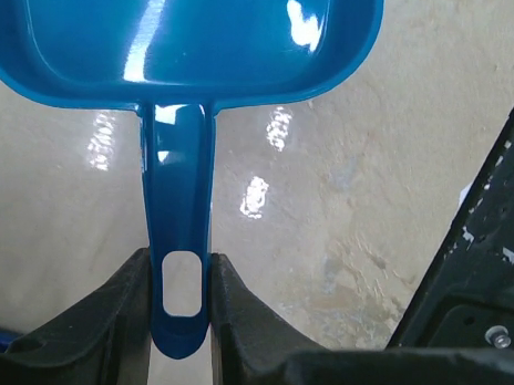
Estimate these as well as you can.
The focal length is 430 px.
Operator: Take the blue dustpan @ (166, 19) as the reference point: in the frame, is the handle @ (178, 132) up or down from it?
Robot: down
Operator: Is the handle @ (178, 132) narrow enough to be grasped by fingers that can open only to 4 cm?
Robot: yes
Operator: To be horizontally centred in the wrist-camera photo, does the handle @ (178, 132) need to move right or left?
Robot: right
